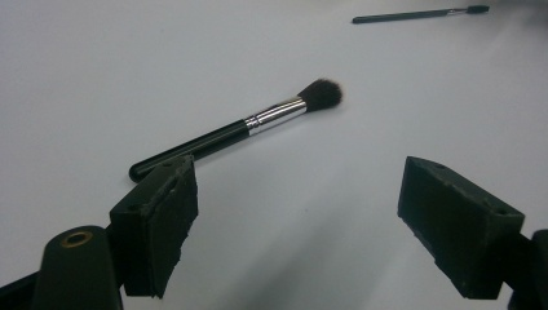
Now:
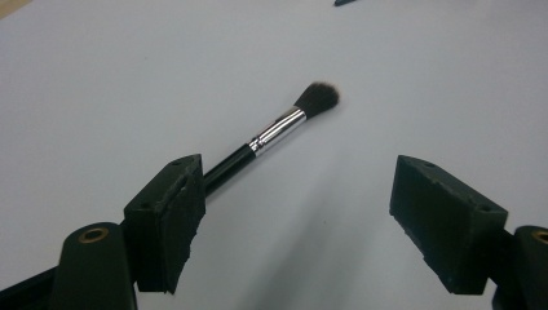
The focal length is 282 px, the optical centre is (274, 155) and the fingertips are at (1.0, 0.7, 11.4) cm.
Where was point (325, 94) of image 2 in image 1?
[329, 91]
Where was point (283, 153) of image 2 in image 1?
[280, 139]
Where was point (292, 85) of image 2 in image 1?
[296, 80]
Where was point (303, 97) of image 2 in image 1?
[307, 89]
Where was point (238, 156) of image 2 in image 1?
[230, 129]
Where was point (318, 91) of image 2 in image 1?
[323, 86]
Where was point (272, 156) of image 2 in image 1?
[267, 139]
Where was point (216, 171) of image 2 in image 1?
[203, 139]
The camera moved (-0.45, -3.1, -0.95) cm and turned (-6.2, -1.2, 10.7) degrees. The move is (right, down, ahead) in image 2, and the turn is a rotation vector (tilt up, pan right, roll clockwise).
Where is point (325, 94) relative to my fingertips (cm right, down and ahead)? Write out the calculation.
In image 1: (329, 91)
Lens distortion: small
With the camera's turn undone = (329, 91) rotated by (6.2, 1.2, -10.7) degrees = (321, 48)
Shift in y = 48 - 94 = -46 px
Pixels from centre = 48 - 155 = -107 px
Depth = (focal length * move down - pixels from centre * move ahead) / shift = (282 * (-3.1) - (-107) * (-0.95)) / (-46) = (-874.2 - 101.65) / (-46) = -975.85 / (-46) = 21.2 cm
Right of the camera = (x - centre x) * depth / focal length = (325 - 274) * 21.2 / 282 = 3.8 cm
Down from the camera = (y - centre y) * depth / focal length = (94 - 155) * 21.2 / 282 = -4.6 cm
Offset = (right, down, depth) - fingertips = (3.8, -4.6, 21.2) - (1.0, 0.7, 11.4) = (2.8, -5.3, 9.8) cm
Would the fingertips close on that exact spot? no
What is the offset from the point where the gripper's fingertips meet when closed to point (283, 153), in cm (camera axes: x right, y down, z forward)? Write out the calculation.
In image 1: (280, 139)
Lens distortion: small
With the camera's turn undone = (280, 139) rotated by (6.2, 1.2, -10.7) degrees = (280, 107)
Shift in y = 107 - 153 = -46 px
Pixels from centre = 107 - 155 = -48 px
Depth = (focal length * move down - pixels from centre * move ahead) / shift = (282 * (-3.1) - (-48) * (-0.95)) / (-46) = (-874.2 - 45.6) / (-46) = -919.8 / (-46) = 20.0 cm
Right of the camera = (x - centre x) * depth / focal length = (283 - 274) * 20.0 / 282 = 0.6 cm
Down from the camera = (y - centre y) * depth / focal length = (153 - 155) * 20.0 / 282 = -0.1 cm
Offset = (right, down, depth) - fingertips = (0.6, -0.1, 20.0) - (1.0, 0.7, 11.4) = (-0.4, -0.8, 8.6) cm
Would the fingertips close on that exact spot? no
